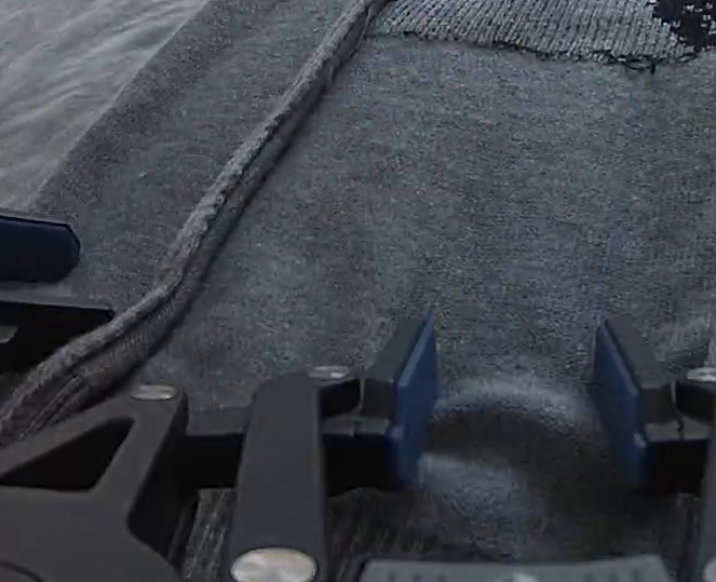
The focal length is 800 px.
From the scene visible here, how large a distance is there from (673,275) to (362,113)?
4.14 inches

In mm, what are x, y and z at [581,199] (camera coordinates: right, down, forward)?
(56, -23, 195)

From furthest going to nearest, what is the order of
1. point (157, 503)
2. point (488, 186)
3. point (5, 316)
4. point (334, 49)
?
point (334, 49), point (488, 186), point (5, 316), point (157, 503)

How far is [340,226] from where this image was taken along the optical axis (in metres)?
0.204

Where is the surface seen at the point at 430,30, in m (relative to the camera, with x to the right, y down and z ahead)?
(0.023, -0.086, 0.257)

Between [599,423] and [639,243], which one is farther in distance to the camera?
[639,243]

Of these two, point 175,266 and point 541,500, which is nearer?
point 541,500

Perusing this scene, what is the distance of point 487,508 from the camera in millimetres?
144

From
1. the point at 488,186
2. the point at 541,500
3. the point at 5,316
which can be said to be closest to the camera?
the point at 541,500

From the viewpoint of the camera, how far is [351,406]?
0.353 feet

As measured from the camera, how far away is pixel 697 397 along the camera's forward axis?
0.312 ft

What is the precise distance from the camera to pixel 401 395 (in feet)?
0.360

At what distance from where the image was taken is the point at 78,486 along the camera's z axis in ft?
0.275

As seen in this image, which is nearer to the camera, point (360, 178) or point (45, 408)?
point (45, 408)

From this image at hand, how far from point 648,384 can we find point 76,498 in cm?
7.3

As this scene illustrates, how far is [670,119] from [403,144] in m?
0.076

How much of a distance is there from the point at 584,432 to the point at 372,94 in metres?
0.130

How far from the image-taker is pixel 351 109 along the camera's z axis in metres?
0.235

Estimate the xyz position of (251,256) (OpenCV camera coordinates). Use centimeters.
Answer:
(-2.7, -0.8, 19.9)

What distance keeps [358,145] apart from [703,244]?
9.9cm

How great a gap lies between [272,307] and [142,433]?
4.00 inches

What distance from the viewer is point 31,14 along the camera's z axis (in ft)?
1.155

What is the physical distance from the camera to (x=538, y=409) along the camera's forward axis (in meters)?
0.156
